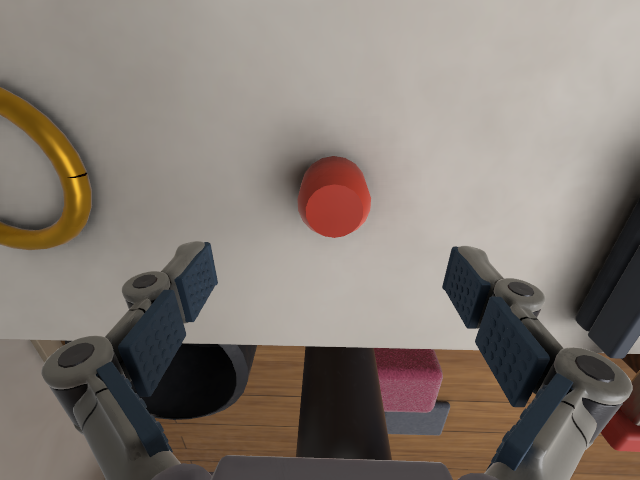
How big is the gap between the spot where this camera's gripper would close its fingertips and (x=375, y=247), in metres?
0.10

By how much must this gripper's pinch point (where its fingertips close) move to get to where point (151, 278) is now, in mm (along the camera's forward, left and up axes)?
(-32, 64, -3)

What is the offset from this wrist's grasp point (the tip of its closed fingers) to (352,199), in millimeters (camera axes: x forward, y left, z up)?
(34, -14, 34)

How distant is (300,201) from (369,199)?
1.65 inches

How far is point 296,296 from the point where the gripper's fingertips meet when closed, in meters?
0.13

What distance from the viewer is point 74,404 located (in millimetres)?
77

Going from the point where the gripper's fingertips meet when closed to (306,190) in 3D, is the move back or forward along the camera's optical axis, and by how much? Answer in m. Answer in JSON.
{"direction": "forward", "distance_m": 0.039}

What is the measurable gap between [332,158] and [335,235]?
2.05 inches

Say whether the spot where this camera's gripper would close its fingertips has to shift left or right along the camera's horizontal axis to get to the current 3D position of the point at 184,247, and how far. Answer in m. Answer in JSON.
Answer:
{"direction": "left", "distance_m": 0.062}

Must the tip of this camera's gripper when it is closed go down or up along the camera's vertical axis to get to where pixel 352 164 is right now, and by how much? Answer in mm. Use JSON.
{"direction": "up", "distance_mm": 61}

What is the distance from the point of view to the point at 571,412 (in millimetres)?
68

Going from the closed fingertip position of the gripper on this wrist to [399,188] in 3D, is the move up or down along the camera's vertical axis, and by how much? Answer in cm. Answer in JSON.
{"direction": "up", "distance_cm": 4.7}

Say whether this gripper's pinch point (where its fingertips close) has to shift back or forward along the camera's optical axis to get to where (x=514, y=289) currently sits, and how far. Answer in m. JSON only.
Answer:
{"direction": "back", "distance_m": 0.036}

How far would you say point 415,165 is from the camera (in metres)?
0.21

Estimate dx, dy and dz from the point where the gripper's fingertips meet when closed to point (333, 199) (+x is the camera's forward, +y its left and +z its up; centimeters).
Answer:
(3.5, -0.3, 3.4)

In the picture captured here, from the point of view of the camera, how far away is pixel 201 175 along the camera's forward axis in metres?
0.21

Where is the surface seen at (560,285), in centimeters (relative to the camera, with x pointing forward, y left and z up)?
(25.0, -19.8, -3.7)

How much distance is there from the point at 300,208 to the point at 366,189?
4.2 cm

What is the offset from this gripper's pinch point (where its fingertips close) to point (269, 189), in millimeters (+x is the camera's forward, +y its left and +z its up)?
(77, 40, 47)

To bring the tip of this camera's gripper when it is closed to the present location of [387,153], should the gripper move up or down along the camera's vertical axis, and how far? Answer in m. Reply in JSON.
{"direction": "up", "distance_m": 0.069}
